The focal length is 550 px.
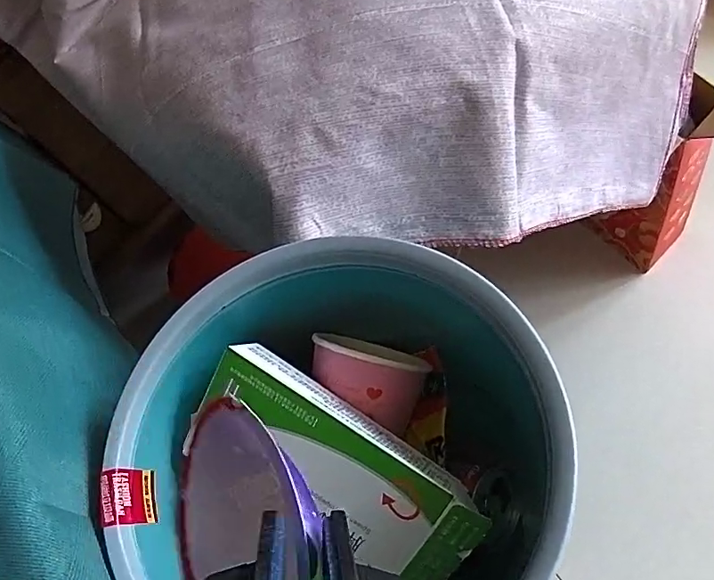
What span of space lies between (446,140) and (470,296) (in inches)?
4.06

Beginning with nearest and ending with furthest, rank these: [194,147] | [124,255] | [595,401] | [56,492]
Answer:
[56,492], [194,147], [595,401], [124,255]

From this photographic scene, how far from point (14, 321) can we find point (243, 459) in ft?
0.870

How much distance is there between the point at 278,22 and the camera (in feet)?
1.039

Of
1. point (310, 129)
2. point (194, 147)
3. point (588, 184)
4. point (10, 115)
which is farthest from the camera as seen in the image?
point (10, 115)

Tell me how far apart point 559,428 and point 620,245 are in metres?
0.563

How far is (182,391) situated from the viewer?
11.87 inches

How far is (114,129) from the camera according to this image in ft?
1.321

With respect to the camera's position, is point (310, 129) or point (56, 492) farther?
point (310, 129)

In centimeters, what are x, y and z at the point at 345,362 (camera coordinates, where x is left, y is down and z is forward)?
(0.6, 3.9, 29.3)

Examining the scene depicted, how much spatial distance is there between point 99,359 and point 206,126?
0.180 meters

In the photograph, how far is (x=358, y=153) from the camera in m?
0.297

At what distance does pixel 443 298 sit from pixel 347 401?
78 mm

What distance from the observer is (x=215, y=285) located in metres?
0.291

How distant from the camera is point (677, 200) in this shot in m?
0.557

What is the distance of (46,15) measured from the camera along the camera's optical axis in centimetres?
40.1

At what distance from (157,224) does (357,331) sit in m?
0.517

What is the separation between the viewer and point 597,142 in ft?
1.227

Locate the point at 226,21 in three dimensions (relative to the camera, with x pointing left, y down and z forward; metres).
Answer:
(0.082, -0.186, 0.334)

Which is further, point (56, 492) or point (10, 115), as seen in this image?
point (10, 115)

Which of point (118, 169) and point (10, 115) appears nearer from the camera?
point (10, 115)

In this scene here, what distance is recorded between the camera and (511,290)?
0.715m

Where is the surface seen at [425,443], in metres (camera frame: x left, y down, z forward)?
(-0.042, 0.089, 0.311)
